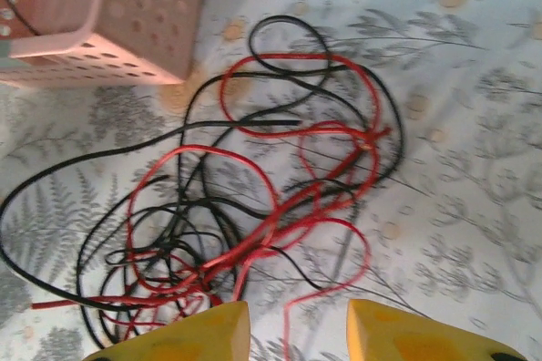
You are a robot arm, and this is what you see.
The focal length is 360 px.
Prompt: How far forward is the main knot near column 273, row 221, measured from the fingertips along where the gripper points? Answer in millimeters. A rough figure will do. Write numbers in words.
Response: ninety-seven millimetres

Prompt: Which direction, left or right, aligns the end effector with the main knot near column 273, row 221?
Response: left

